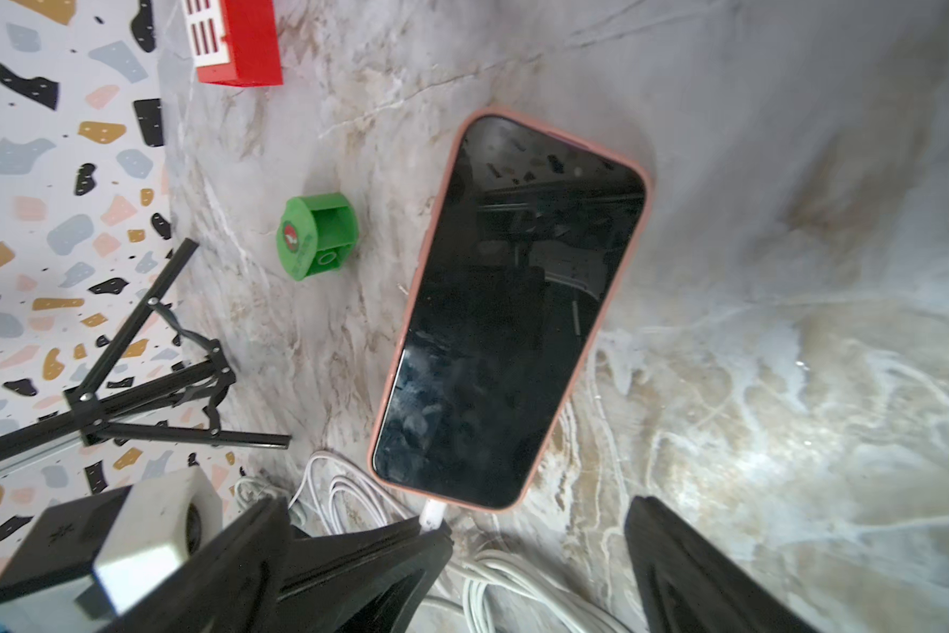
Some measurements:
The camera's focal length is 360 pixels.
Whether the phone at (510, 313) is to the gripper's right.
yes
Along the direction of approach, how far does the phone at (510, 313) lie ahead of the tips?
approximately 5.6 cm
